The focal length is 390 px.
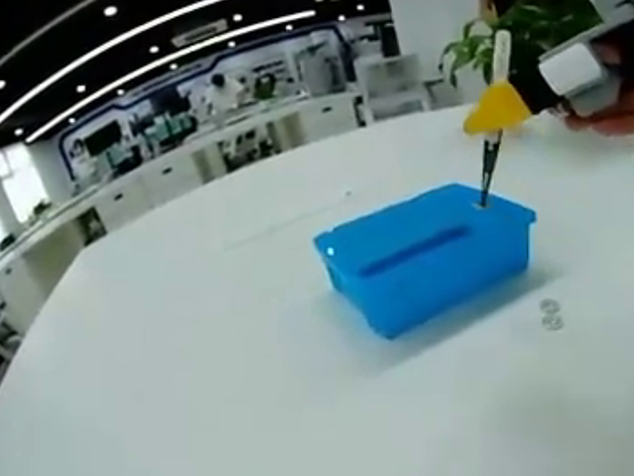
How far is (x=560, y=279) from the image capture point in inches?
10.97

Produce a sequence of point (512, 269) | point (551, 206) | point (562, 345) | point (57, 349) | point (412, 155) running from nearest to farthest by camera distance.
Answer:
point (562, 345)
point (512, 269)
point (551, 206)
point (57, 349)
point (412, 155)

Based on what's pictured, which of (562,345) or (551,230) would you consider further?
(551,230)

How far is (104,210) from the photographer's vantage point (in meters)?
2.48

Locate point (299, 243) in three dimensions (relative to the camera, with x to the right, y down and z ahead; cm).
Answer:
(-2.2, 0.7, 48.8)

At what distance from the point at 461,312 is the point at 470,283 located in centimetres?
2.5

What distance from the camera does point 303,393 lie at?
25.7cm

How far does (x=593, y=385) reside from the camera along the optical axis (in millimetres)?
179

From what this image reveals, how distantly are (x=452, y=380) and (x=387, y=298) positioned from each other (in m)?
0.07

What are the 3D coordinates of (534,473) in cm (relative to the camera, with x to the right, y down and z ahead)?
(11.0, 11.8, 14.7)

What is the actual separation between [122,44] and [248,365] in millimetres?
6004

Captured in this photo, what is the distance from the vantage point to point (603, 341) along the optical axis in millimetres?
205

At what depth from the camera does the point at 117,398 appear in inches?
12.67

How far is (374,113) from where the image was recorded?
275.4 cm

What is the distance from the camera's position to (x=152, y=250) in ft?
2.28

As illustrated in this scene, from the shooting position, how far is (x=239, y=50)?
506.1 cm

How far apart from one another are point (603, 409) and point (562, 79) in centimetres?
18.8

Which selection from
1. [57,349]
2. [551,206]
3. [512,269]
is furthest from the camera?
[57,349]

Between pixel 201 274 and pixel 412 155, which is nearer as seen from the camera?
pixel 201 274

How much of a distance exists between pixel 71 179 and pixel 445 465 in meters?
6.18

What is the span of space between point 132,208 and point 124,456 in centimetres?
258.7

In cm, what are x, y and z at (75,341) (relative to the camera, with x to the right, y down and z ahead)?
(-36.1, 12.6, 47.3)

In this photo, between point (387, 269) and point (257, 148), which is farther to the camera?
point (257, 148)
